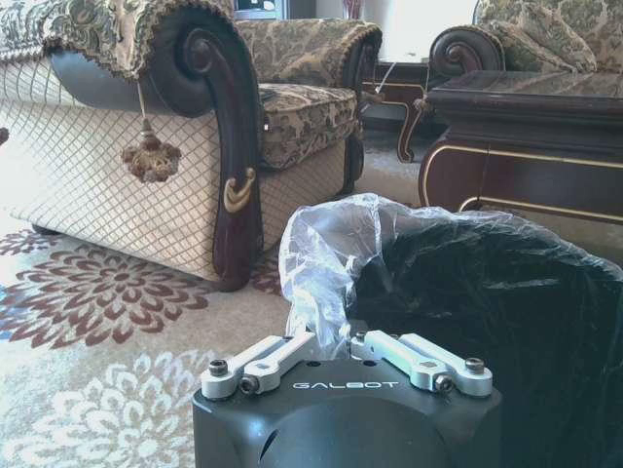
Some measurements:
Estimate how far from the lens the surface at [206, 260] is. In m, please. -> 0.894
What distance separates the surface at [218, 36] from the camera (m)? -> 0.718
Range to the surface at [213, 318] (m)? -> 0.892
please estimate depth for the surface at [293, 73]
In m, please. -> 1.370
How much greater is the camera distance to the surface at [492, 19] than to the surface at [90, 217] (m)? -> 1.012
Estimate the distance from the camera to the surface at [264, 314]. In m, please. -> 0.910
The surface at [218, 36] from the surface at [206, 260], distance (m)? -> 0.471
